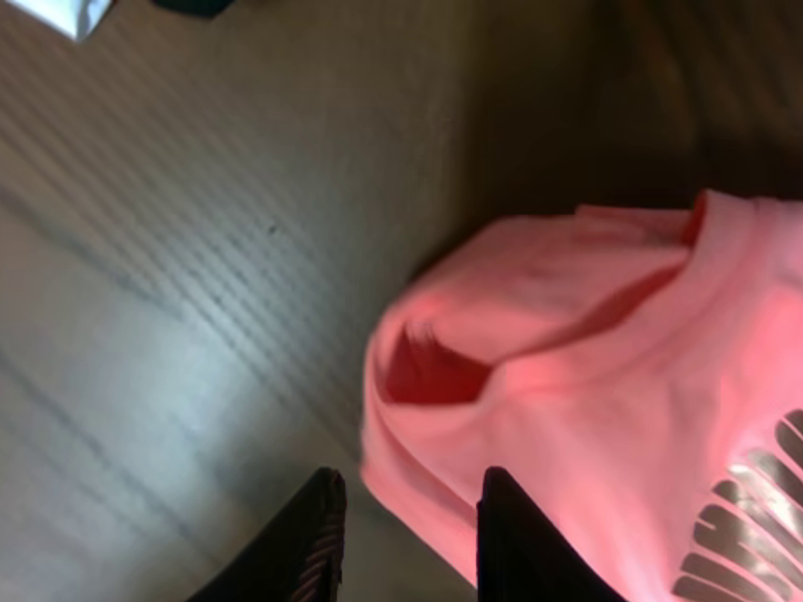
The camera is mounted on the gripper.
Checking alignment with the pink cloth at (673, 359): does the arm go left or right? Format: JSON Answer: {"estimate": "right"}
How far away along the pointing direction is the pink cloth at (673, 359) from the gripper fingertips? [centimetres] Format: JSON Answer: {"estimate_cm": 9}
